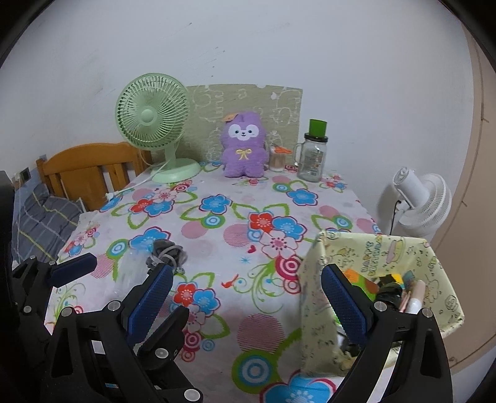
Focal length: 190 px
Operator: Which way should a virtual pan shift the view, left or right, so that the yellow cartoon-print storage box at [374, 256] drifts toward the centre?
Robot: right
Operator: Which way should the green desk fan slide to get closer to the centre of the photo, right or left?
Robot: right
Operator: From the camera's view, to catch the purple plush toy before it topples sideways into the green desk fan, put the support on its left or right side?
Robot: left
